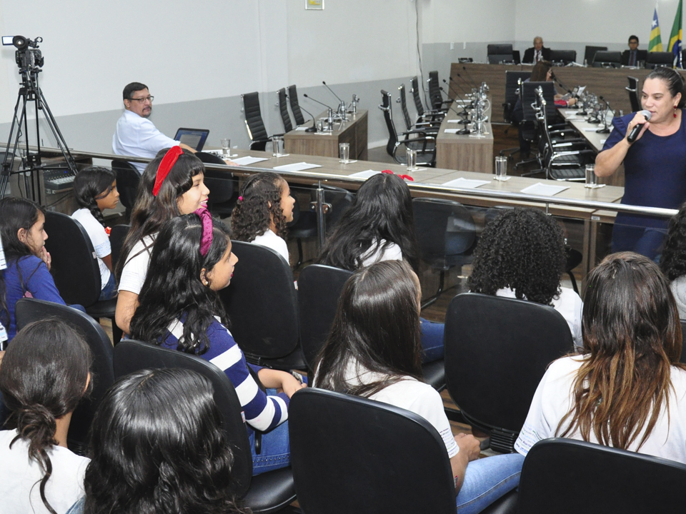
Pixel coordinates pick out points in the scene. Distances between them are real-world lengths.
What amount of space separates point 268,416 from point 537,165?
8.12 metres

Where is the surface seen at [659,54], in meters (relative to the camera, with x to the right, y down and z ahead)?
(5.37, -3.43, 12.17)

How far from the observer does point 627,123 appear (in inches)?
130

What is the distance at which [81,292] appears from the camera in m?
3.34

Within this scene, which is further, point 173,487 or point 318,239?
point 318,239

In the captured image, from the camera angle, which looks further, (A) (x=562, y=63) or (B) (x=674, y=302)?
(A) (x=562, y=63)

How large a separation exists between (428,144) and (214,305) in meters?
7.82

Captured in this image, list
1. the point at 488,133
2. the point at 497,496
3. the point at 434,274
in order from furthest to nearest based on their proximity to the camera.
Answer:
the point at 488,133, the point at 434,274, the point at 497,496

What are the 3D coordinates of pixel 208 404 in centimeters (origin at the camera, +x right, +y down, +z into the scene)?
(-22, 25, 126)

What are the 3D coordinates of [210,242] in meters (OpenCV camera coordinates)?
(-0.39, -0.04, 2.24)

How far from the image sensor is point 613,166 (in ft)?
10.7

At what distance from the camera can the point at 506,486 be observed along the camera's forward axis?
5.98 feet

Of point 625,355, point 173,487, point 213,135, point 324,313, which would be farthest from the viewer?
point 213,135

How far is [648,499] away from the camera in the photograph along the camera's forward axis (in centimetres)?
131

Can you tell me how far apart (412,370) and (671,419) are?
23.3 inches

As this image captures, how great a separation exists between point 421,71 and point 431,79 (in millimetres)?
1109

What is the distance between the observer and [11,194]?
5.27m

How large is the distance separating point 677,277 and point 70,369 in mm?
1836

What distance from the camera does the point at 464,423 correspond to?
3.07 m

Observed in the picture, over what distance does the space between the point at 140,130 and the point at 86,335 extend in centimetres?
369

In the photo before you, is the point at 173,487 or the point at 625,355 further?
the point at 625,355

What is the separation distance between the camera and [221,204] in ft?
14.7

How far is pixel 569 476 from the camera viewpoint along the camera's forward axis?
1381 mm
